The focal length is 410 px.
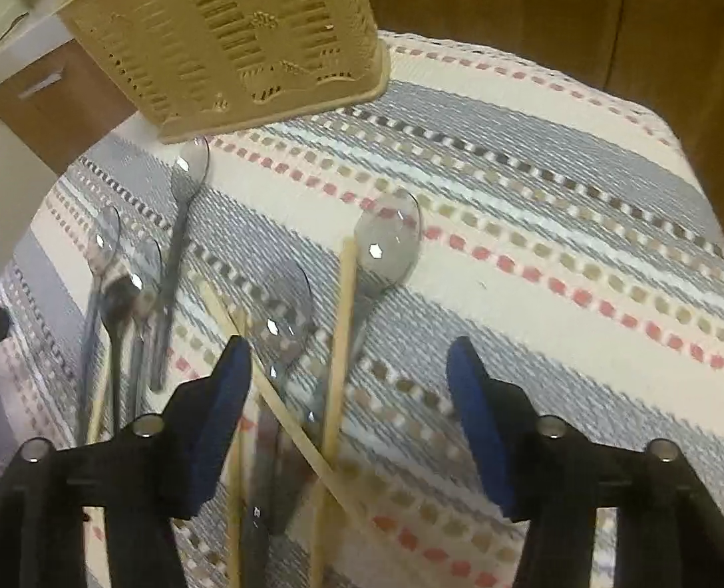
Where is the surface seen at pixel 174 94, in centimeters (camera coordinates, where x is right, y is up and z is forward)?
(-12.9, 13.3, 23.2)

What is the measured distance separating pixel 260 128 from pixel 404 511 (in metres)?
0.245

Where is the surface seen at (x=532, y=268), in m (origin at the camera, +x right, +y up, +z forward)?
(0.077, 0.010, 0.175)

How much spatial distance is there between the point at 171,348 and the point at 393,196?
147 millimetres

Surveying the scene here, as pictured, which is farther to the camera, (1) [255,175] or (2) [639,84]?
(2) [639,84]

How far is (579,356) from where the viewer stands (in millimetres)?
156

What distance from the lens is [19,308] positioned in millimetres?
264

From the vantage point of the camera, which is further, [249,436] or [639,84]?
[639,84]

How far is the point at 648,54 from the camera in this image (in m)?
0.298

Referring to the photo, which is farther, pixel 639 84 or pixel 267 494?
pixel 639 84

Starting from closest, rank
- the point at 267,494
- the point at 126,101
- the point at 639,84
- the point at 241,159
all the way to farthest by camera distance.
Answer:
the point at 267,494, the point at 241,159, the point at 639,84, the point at 126,101

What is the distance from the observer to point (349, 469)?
164 mm

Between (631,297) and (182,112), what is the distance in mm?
297

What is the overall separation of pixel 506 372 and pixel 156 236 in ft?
0.732

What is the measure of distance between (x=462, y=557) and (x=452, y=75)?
264 mm

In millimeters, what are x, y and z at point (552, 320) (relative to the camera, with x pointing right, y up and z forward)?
(83, -13, 165)

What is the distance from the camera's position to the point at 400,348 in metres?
0.179

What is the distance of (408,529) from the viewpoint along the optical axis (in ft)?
0.486

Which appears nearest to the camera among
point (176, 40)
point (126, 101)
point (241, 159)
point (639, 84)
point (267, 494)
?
point (267, 494)

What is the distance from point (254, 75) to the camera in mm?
220

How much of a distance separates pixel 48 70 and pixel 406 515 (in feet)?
2.239

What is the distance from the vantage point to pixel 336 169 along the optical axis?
0.225m

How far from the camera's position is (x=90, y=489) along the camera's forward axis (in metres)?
0.064
